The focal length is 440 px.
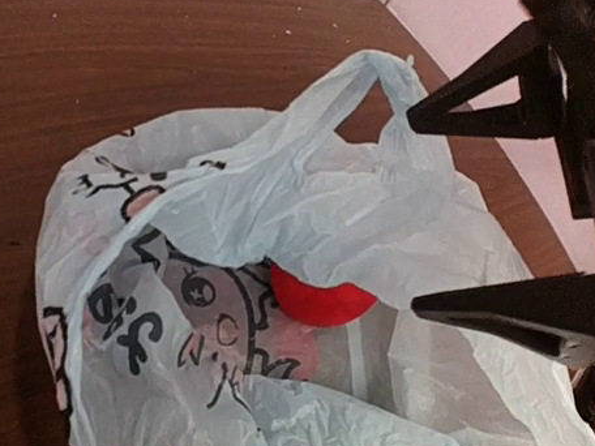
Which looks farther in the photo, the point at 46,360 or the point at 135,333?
the point at 46,360

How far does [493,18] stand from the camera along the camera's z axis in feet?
2.207

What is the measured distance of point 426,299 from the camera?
16.1 centimetres

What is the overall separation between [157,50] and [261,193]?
26.0 cm

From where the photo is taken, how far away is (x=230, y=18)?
0.478m

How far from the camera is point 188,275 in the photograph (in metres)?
0.276

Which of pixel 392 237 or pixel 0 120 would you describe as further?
pixel 0 120

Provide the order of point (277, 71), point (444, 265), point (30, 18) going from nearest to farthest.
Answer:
point (444, 265) → point (30, 18) → point (277, 71)

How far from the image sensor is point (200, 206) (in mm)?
192

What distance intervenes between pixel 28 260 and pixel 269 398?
0.165 metres

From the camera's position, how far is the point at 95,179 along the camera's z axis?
16.8cm

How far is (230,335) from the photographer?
0.883ft

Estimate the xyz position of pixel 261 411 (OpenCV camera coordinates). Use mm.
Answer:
(-17, 92, 201)

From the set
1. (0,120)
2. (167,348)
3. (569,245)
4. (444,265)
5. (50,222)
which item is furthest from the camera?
(569,245)

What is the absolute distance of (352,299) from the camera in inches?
10.56

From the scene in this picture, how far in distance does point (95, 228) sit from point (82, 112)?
0.204m

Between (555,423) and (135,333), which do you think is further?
(555,423)

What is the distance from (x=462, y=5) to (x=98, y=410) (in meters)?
0.828

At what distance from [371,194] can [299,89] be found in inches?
10.47

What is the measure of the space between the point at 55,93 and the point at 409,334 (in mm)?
326

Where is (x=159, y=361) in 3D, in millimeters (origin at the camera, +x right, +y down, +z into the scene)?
(-60, 60, 178)

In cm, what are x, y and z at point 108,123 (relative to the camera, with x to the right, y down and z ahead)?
(-14.4, -8.0, 31.5)

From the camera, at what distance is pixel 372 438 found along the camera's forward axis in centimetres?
20.0
